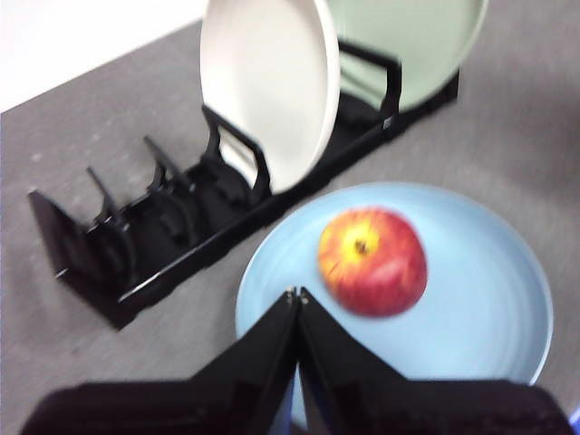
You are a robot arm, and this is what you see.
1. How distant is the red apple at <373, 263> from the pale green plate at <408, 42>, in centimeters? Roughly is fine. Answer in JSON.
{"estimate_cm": 25}
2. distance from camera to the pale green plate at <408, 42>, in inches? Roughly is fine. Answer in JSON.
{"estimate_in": 15}
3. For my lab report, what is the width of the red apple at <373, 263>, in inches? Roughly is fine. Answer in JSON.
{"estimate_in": 3}
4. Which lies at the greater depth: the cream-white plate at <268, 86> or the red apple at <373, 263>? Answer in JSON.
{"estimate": "cream-white plate"}
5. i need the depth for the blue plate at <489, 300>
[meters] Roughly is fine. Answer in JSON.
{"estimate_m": 0.27}
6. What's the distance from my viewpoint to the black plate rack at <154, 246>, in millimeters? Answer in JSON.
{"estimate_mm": 355}
